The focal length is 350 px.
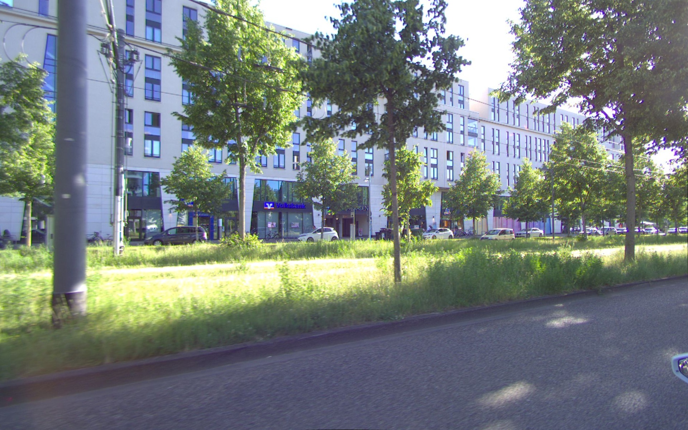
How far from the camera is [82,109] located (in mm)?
4368

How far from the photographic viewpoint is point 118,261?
463 inches

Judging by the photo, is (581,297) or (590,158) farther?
(590,158)

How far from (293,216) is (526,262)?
38308 millimetres

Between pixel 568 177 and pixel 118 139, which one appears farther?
pixel 568 177

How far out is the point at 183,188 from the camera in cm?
2464

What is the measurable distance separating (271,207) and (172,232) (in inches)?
649

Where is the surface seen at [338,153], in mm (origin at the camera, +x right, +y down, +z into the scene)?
(-691, -5467, 31354)

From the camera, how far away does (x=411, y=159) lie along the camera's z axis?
2119 centimetres

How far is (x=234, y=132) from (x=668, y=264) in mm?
16333

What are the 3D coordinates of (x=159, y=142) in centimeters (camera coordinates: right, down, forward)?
(-1940, -751, 3665)

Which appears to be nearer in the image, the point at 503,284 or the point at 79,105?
the point at 79,105

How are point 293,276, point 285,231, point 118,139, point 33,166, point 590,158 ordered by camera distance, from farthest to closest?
point 285,231
point 590,158
point 33,166
point 118,139
point 293,276

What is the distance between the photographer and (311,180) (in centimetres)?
2876

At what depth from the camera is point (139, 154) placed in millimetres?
35728

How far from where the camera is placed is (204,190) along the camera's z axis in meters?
24.9

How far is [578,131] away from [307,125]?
10632mm

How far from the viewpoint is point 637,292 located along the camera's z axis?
7.72m

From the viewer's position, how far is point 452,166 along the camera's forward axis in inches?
2183

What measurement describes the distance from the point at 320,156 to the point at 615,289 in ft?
82.3

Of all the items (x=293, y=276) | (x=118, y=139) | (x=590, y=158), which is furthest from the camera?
(x=590, y=158)

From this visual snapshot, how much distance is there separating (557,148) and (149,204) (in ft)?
130

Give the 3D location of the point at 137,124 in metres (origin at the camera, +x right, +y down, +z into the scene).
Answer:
(-21.18, -9.09, 35.67)
